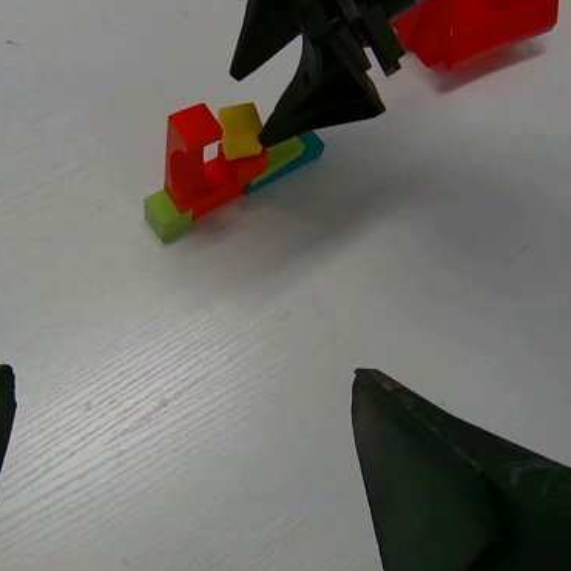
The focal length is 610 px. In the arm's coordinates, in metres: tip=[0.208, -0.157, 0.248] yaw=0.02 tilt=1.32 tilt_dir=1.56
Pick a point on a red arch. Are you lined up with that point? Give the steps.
Red arch: pixel (193, 145)
Going straight down, the gripper lands at: (150, 504)
Gap right in the image ≈ 0.014 m
Gap up in the image ≈ 0.192 m
Image right, in the arm's axes = (cos(yaw), sin(yaw)) = (cos(0.02), sin(0.02)) = (1.000, 0.020)
Image up, in the arm's axes = (-sin(yaw), cos(yaw)) = (-0.020, 1.000)
Move = gap right × image right + gap up × image up = 0.014 × (1.000, 0.020) + 0.192 × (-0.020, 1.000) = (0.010, 0.192) m
Goal = tip + move = (0.208, -0.157) + (0.010, 0.192) = (0.218, 0.035) m
Length of the move = √(0.010² + 0.192²) = 0.192 m
Lined up (within 0.02 m)? 0.192 ≥ 0.02, so no
